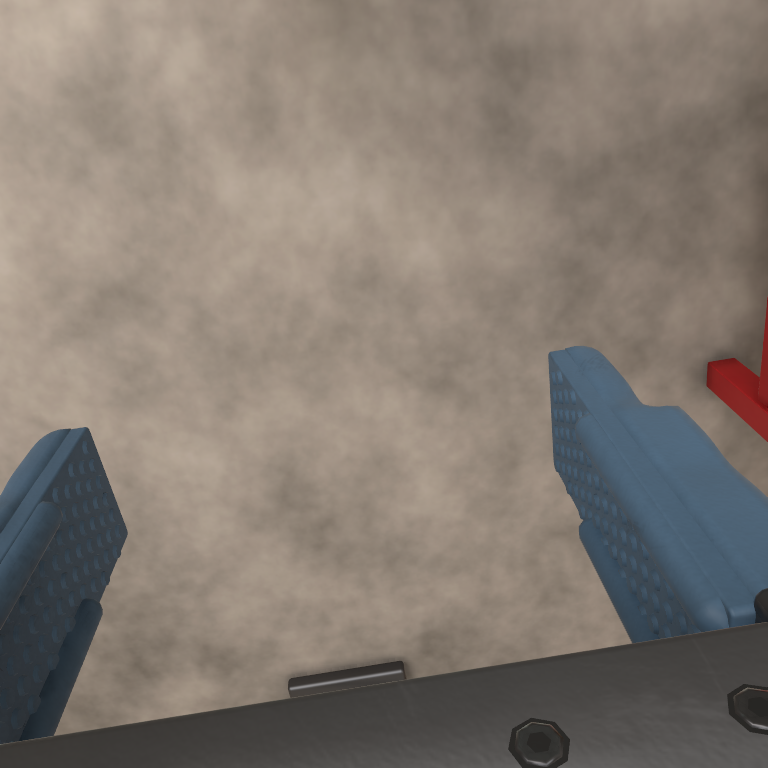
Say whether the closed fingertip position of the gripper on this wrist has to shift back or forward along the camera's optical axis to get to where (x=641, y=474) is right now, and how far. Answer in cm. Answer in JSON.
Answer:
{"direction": "back", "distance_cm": 4.9}

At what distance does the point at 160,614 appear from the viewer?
5.626 ft

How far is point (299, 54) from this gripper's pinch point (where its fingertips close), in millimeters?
1210

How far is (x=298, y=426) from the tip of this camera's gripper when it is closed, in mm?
1379

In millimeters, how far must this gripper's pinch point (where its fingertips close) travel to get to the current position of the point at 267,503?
1488

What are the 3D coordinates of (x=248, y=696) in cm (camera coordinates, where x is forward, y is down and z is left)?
(185.1, 81.0, 35.1)

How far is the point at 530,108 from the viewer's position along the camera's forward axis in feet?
4.174

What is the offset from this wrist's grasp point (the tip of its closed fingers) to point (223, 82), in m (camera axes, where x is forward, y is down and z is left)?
(1.069, -0.529, 0.263)

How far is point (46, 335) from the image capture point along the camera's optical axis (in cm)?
139.5

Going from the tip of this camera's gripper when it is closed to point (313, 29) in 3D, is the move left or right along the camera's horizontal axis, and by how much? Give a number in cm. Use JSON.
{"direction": "left", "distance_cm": 10.7}

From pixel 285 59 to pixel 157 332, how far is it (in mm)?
564

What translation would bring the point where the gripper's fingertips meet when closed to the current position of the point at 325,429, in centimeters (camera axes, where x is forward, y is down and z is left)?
(137.3, 8.4, 11.3)

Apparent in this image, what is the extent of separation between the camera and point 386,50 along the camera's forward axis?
3.992 feet

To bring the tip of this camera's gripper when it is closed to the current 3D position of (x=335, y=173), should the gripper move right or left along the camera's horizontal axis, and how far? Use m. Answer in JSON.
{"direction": "left", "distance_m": 0.077}

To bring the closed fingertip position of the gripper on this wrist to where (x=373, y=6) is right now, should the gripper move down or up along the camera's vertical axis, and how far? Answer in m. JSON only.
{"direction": "up", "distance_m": 0.641}

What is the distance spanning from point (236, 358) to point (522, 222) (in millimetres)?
623

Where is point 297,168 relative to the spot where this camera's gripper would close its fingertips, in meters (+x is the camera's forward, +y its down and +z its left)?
(1.138, -0.403, 0.145)

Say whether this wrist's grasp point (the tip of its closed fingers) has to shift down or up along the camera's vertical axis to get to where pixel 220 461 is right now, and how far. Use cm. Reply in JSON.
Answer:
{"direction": "down", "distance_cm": 15.4}

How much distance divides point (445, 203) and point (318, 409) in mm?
496

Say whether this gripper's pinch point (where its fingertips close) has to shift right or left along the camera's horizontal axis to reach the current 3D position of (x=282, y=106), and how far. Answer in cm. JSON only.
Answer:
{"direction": "left", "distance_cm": 16.5}
